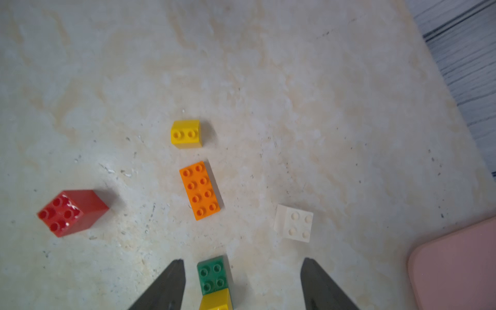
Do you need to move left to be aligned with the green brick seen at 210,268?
Yes.
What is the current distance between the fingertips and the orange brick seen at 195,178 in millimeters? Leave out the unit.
139
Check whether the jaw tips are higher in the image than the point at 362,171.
No.
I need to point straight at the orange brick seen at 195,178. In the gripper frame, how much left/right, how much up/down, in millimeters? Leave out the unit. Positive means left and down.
(63, 25)
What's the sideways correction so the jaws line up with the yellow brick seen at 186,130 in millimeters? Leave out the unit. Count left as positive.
69
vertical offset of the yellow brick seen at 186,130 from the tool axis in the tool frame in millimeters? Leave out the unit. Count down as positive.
-27
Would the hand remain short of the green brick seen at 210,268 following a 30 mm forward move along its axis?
Yes.
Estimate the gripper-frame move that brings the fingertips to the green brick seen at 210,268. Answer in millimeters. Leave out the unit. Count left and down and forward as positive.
(41, 111, 70)
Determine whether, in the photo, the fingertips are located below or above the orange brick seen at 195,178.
Below.
